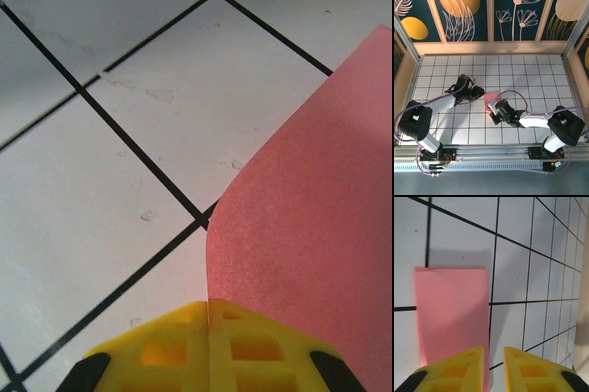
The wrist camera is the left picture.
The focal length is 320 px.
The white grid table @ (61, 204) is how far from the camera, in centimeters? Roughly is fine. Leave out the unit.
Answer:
15
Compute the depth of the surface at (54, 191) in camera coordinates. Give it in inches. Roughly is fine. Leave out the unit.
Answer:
6
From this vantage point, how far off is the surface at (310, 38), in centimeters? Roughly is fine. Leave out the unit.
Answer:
17
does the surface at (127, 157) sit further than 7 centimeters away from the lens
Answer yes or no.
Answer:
Yes.
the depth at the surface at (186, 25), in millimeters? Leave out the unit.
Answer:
185
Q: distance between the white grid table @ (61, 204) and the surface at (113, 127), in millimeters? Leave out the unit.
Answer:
46
